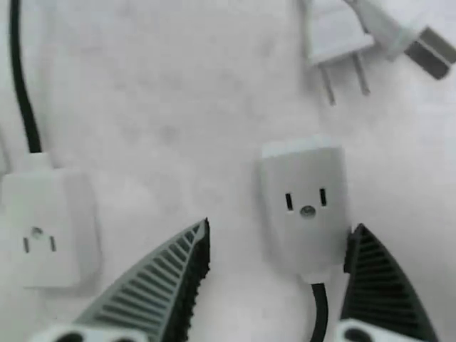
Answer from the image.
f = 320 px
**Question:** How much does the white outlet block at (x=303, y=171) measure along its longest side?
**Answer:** It's about 6 cm long.

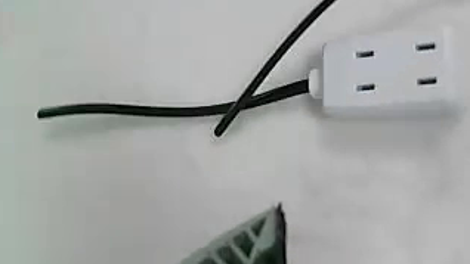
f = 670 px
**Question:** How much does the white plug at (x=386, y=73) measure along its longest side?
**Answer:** It's about 5 cm long.

